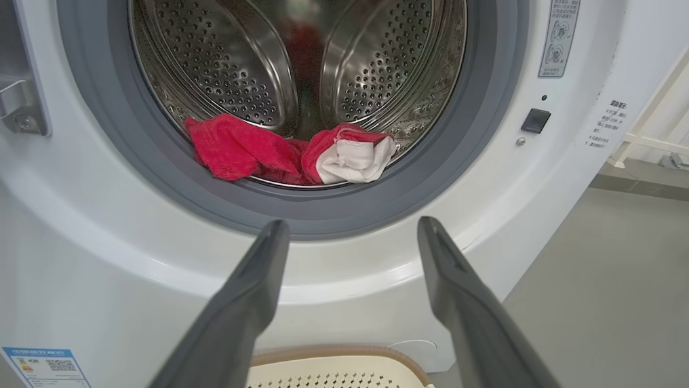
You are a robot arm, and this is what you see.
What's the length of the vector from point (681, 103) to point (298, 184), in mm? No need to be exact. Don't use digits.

one thousand six hundred eighty-nine millimetres

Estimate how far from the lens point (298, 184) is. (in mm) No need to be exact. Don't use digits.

four hundred four millimetres

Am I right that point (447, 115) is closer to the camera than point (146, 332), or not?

yes

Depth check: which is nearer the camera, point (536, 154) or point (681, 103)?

point (536, 154)

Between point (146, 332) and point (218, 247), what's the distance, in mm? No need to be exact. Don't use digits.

one hundred forty-four millimetres

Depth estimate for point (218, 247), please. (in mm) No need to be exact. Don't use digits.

three hundred forty-eight millimetres

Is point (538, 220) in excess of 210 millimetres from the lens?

yes

